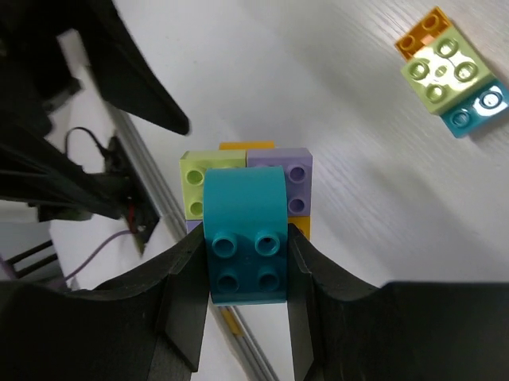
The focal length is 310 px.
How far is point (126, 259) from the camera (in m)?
0.593
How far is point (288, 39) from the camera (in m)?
0.291
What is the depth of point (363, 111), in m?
0.249
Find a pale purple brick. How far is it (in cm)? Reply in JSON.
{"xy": [296, 160], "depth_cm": 14.4}
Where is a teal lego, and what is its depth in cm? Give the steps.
Location: (244, 198)
Opposite edges: (243, 168), (249, 303)
Size in the image = sqrt((249 - 243)**2 + (303 - 168)**2) = 135 px
True size ~ 5.5 cm
Depth = focal length * true size / size in the image = 310 * 5.5 / 135 = 12.6 cm
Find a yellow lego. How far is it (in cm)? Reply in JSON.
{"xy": [435, 21], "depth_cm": 19.5}
